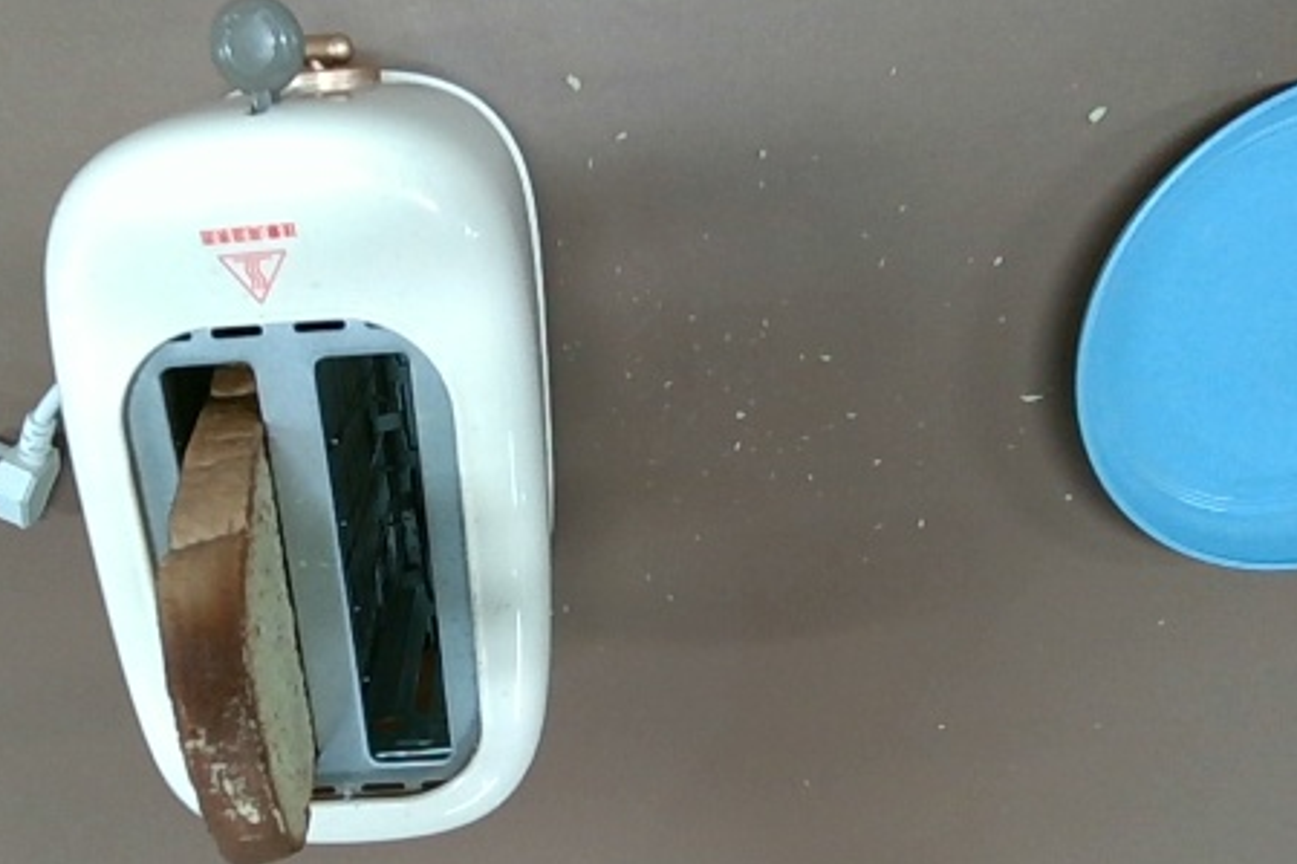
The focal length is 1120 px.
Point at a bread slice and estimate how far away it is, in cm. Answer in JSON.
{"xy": [220, 585], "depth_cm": 25.6}
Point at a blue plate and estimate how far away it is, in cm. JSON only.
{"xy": [1249, 325], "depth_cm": 44.1}
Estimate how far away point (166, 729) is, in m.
0.342
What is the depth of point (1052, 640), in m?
0.506
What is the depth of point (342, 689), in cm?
33.7
